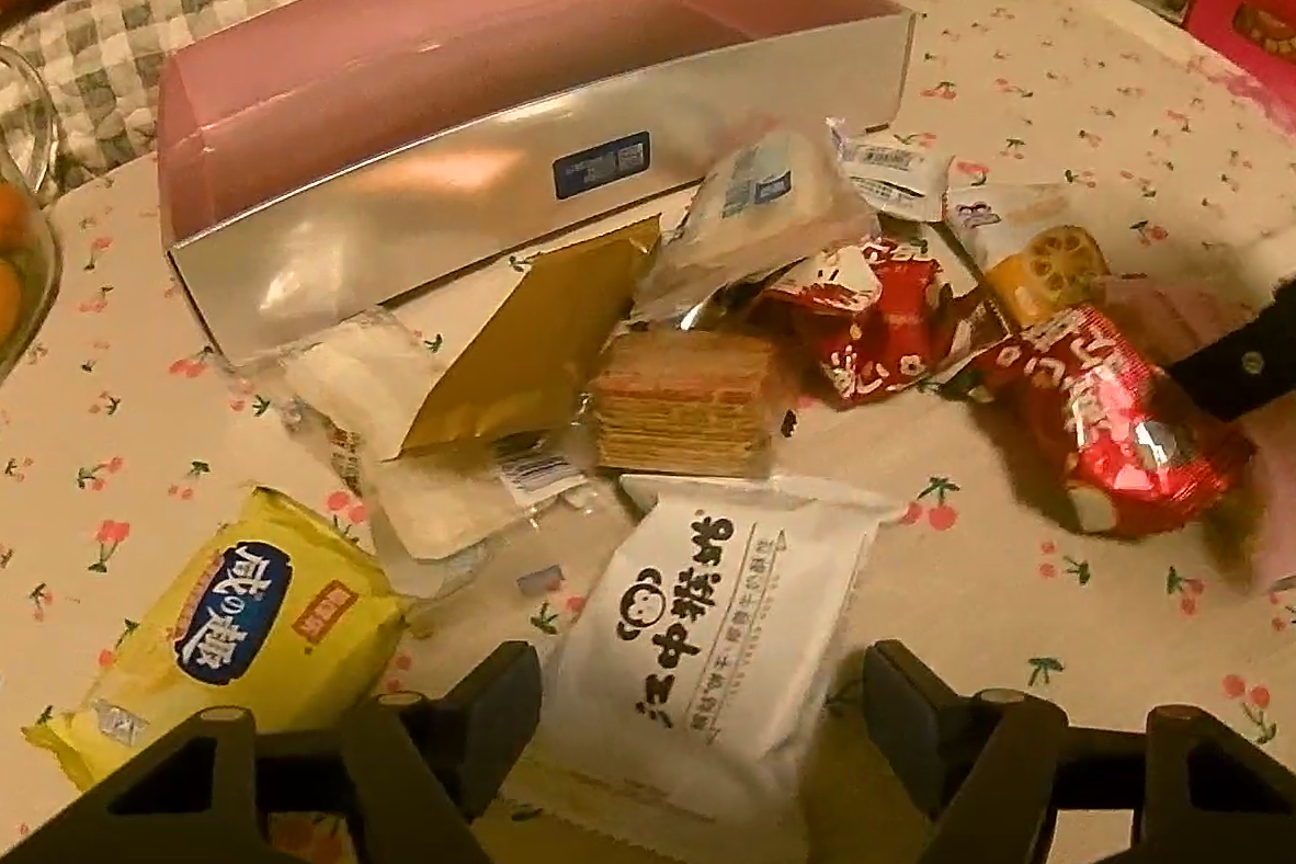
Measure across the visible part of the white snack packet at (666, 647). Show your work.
True size ~ 5.0 cm
Edge pixels: (577, 623), (827, 691)
Size in the image = sqrt((827 - 577)**2 + (691 - 623)**2) = 259 px
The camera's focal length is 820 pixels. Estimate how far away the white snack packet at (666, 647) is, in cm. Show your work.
Depth = focal length * true size / size in the image = 820 * 5.0 / 259 = 15.8 cm
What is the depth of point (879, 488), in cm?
18.7
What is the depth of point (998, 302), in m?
0.224
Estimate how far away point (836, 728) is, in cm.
15.5
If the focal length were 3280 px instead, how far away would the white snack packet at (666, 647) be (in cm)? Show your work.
Depth = focal length * true size / size in the image = 3280 * 5.0 / 259 = 63.3 cm
